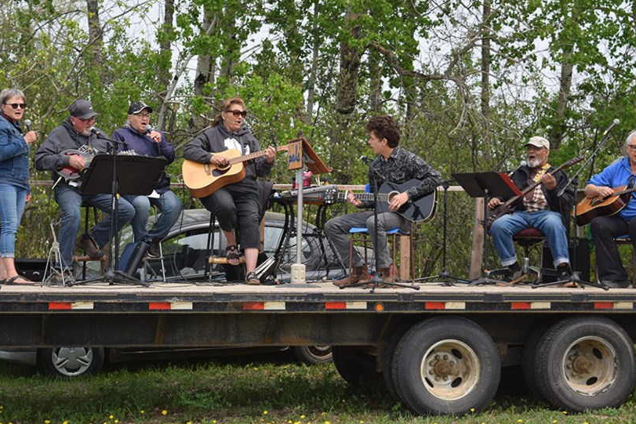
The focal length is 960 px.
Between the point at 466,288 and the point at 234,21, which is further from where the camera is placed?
the point at 234,21

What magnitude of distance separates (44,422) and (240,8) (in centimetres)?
1065

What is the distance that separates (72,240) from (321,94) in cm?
1021

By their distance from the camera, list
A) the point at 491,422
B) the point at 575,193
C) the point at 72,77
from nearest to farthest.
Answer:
the point at 491,422 < the point at 575,193 < the point at 72,77

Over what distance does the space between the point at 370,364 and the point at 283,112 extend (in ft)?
23.9

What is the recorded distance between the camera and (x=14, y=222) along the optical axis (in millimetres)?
7219

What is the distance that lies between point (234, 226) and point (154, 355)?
6.29ft

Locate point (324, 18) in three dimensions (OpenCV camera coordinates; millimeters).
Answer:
(114, -3531, 17566)

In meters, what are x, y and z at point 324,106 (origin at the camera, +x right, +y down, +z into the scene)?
(0.11, -1.80, 16.51)

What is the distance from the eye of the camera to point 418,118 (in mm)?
16096

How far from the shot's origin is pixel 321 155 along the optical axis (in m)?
14.8

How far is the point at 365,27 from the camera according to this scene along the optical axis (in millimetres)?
17484

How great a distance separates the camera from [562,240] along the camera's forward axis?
316 inches

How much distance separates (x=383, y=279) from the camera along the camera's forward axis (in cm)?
765

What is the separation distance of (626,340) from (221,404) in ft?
10.4

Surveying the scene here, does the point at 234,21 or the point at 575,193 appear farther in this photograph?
the point at 234,21

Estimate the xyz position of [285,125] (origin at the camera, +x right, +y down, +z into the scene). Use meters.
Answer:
(-0.49, -1.27, 14.22)

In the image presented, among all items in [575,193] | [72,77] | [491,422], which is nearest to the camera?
[491,422]

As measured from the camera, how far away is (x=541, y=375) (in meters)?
7.21

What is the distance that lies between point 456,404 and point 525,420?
0.51m

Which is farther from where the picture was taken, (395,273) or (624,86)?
(624,86)

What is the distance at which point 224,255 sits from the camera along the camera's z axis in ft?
26.6

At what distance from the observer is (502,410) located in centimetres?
745
